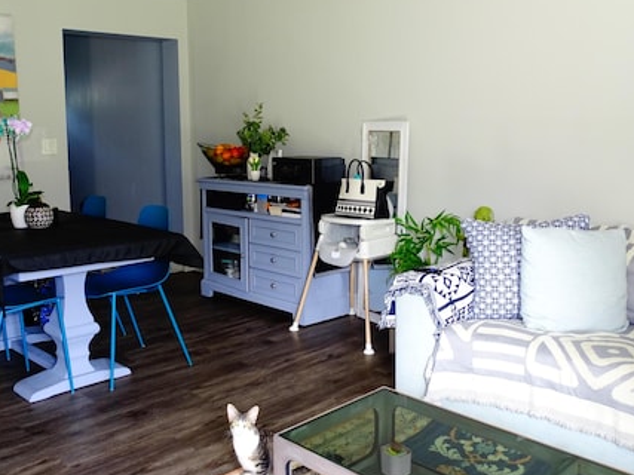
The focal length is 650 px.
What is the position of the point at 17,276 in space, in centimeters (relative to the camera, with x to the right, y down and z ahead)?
(-136, 18, 293)

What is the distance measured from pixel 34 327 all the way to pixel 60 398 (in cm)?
94

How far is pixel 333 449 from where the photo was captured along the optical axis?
6.79ft

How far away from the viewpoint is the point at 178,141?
5.80m

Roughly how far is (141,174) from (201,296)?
1.64m

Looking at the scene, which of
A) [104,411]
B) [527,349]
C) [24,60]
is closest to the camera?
[527,349]

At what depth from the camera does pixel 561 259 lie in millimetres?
2820

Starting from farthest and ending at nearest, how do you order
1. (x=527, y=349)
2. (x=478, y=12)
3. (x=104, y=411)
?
(x=478, y=12), (x=104, y=411), (x=527, y=349)

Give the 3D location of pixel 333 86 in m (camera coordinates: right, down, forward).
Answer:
(0.11, -1.06, 4.55)

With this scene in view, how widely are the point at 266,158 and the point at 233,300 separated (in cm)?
113

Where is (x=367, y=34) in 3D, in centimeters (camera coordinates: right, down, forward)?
(33, -135, 427)

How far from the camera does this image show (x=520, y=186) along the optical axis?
11.9ft

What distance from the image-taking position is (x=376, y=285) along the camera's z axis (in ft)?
14.6

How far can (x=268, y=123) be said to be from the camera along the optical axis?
5.07m

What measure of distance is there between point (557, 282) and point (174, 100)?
3.99 meters

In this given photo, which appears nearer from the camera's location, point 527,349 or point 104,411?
point 527,349

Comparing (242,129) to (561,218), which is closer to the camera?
(561,218)

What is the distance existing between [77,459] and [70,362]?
2.56 feet

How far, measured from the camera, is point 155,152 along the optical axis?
604 cm

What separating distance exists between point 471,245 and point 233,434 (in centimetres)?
139

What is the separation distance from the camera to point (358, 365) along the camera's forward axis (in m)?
3.71

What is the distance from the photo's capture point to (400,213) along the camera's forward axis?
13.9 feet

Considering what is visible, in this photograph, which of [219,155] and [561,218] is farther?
[219,155]
